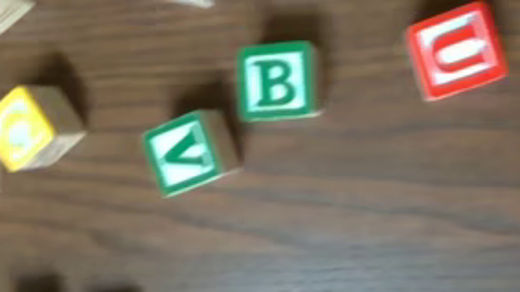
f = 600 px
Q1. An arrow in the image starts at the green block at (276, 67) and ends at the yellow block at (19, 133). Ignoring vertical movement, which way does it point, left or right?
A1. left

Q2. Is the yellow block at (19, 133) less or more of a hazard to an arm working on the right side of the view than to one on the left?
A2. less

